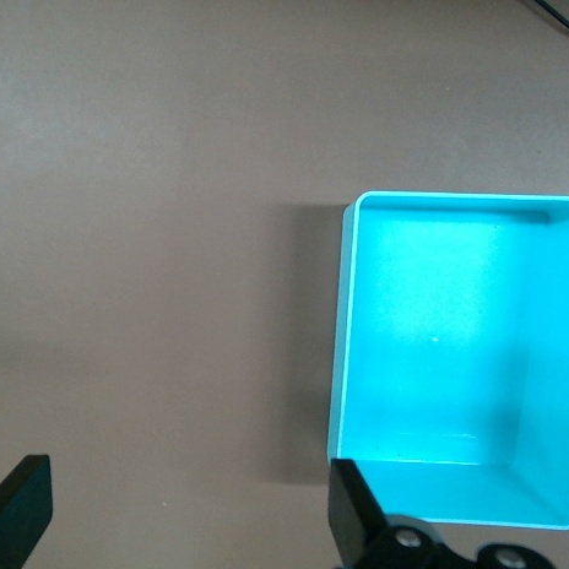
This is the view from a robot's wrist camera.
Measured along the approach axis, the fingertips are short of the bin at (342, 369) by 29.6 cm.
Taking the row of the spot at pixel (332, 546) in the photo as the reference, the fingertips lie above it.
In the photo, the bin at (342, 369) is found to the right of the gripper.
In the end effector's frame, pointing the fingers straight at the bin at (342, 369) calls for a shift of 12.8 cm to the right and 4.7 cm down.
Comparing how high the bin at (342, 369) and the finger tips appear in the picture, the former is higher.
